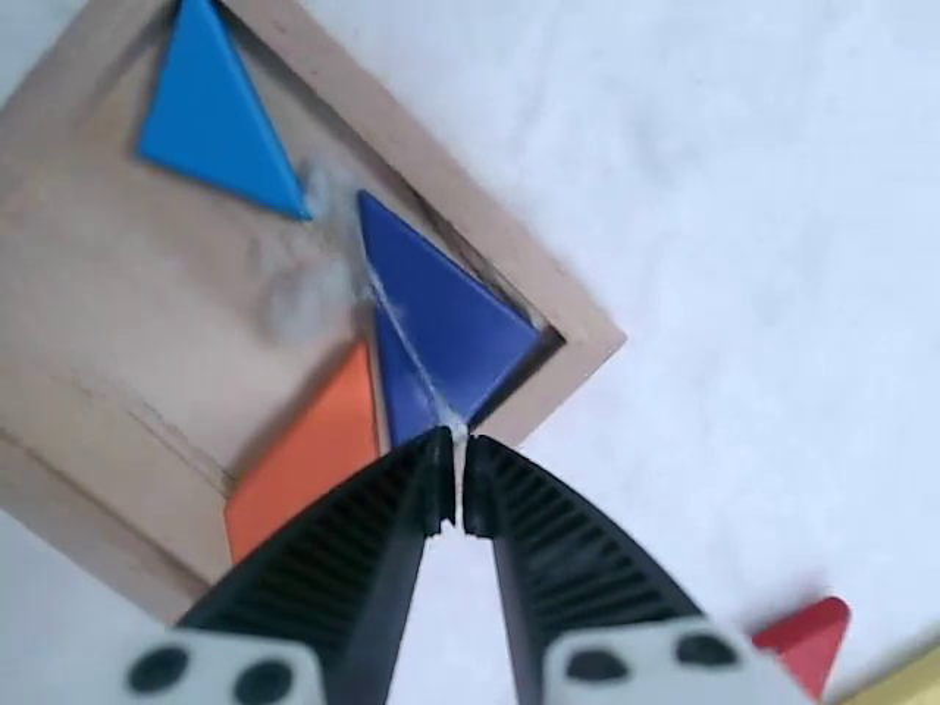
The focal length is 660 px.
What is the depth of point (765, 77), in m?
0.14
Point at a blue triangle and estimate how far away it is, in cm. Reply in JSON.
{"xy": [207, 128], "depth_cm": 12.5}
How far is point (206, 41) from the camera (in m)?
0.12
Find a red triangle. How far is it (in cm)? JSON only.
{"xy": [804, 639], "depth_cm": 16.2}
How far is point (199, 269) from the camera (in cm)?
13.7
